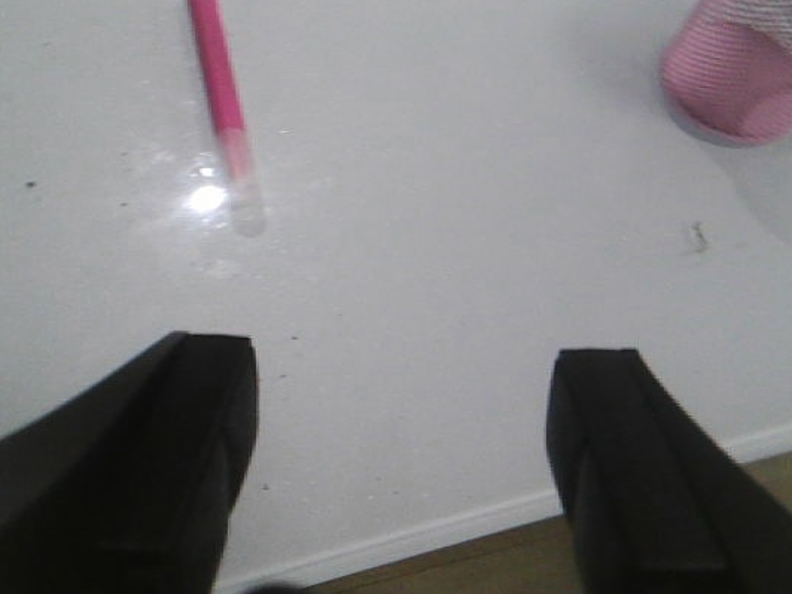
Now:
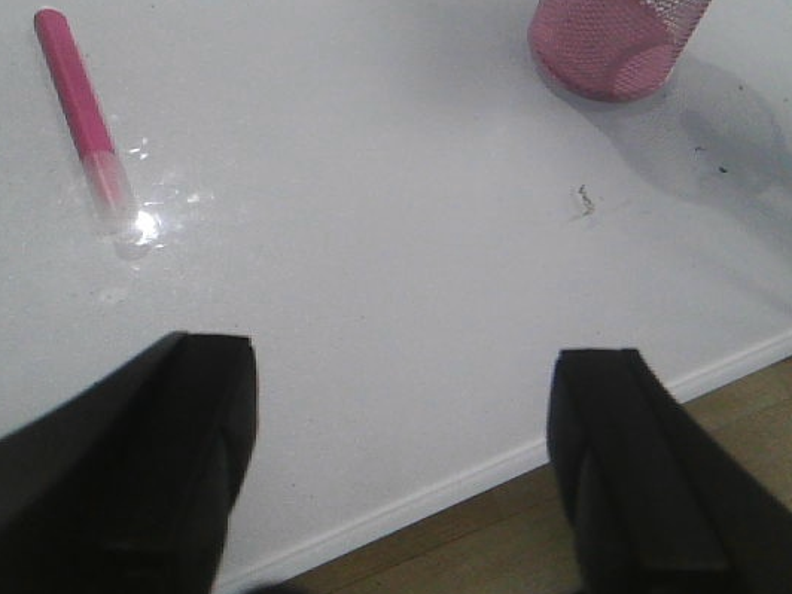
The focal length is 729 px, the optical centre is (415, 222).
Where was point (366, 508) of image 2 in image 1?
[447, 511]
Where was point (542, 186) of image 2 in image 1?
[655, 218]
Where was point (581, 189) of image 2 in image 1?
[696, 226]
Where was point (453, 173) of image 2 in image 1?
[566, 193]
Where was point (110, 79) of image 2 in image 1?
[248, 61]
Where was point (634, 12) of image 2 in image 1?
[779, 55]
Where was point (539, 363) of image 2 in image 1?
hidden
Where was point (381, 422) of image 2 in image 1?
[470, 428]
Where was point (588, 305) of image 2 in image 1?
[691, 345]
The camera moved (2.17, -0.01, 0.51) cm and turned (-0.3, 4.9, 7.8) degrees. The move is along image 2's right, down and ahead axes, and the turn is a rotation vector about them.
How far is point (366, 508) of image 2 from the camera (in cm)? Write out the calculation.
Match in image 1: (447, 511)
Lens distortion: small
Without the rotation = (447, 511) rotated by (0.3, -4.9, -7.8) degrees = (423, 503)
Shift in x = 423 − 366 = 57 px
Pixels from centre = 423 − 415 = 8 px
Depth = (focal length × move right − pixels from centre × move ahead) / shift = (729 × 2.17 − 8 × 0.51) / 57 = (1581.93 − 4.08) / 57 = 1577.85 / 57 = 27.7 cm
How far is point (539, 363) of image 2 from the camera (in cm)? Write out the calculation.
Match in image 1: hidden, so can't triangulate
Depth ≈ 31.7 cm
